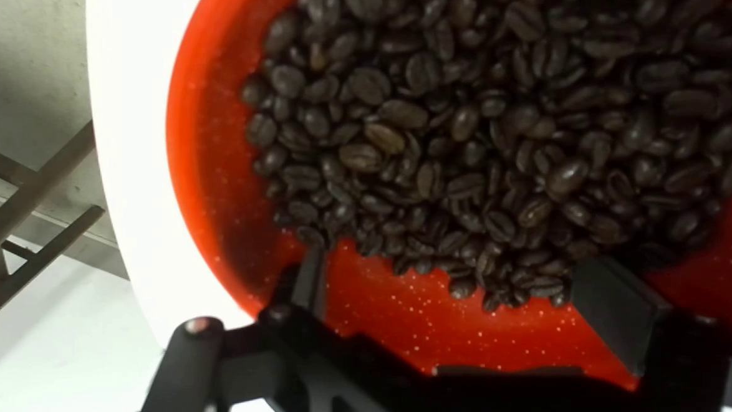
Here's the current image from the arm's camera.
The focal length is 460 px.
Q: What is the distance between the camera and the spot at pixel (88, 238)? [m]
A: Close to 1.448 meters.
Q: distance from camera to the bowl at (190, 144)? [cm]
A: Its depth is about 13.3 centimeters.
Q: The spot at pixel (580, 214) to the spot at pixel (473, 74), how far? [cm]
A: My estimate is 5.5 centimeters.
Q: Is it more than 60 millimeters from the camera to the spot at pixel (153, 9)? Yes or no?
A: yes
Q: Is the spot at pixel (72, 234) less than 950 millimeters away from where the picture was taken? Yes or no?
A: no
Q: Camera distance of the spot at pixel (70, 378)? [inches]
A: Approximately 45.7 inches.
